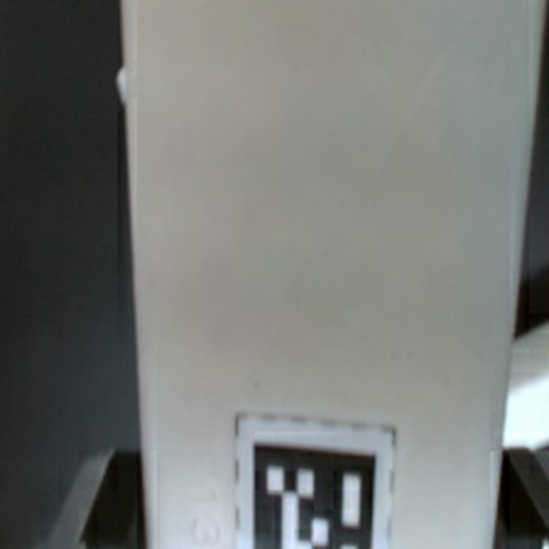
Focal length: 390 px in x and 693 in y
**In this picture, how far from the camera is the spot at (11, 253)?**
about 27.3 centimetres

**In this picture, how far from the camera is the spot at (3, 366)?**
about 29.0 centimetres

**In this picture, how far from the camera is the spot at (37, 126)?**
about 25.5 centimetres

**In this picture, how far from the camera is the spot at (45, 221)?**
about 26.5 centimetres

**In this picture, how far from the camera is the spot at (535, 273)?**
about 21.0 centimetres

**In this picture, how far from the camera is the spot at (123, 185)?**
about 24.9 centimetres

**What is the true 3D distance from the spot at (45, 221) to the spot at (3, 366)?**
about 8.0 centimetres

